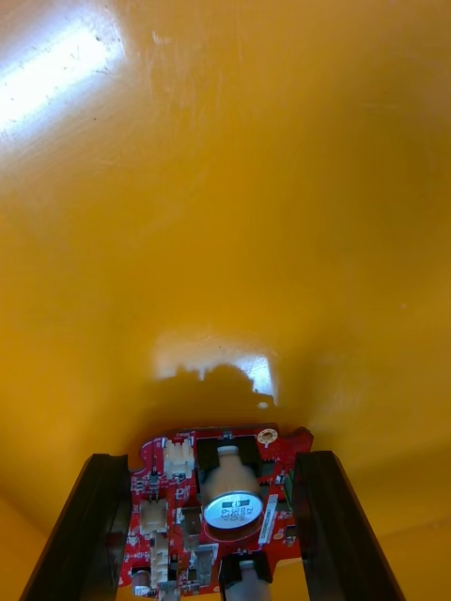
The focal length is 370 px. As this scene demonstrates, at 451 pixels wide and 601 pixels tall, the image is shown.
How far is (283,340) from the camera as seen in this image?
0.336ft

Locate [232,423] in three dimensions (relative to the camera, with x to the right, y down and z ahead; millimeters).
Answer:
(5, 41, 116)

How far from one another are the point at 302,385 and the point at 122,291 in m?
0.06

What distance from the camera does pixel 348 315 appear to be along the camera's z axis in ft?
0.32

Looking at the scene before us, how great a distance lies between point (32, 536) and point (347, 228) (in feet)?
0.52

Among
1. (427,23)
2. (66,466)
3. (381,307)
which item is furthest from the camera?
(66,466)

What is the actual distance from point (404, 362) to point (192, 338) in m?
0.06

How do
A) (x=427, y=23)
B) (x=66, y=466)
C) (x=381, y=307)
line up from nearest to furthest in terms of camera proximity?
(x=427, y=23), (x=381, y=307), (x=66, y=466)

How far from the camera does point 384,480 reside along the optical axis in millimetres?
125

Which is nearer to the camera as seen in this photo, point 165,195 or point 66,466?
point 165,195

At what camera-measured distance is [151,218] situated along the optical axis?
0.09 m

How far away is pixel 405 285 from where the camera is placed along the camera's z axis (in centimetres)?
9.5

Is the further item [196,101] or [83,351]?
[83,351]

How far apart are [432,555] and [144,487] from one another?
0.11 m

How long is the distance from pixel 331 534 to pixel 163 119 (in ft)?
0.31

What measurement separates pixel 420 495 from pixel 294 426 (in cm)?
5.6

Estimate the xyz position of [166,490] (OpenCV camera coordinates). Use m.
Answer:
(-0.015, 0.060, 0.111)

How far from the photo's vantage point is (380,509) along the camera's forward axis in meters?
0.13

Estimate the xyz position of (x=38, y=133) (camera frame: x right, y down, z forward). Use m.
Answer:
(-0.039, -0.035, 0.080)

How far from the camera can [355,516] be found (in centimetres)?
8.1

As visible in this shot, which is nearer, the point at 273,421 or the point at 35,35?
the point at 35,35

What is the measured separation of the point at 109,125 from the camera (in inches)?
3.13

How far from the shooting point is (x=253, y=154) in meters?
0.08
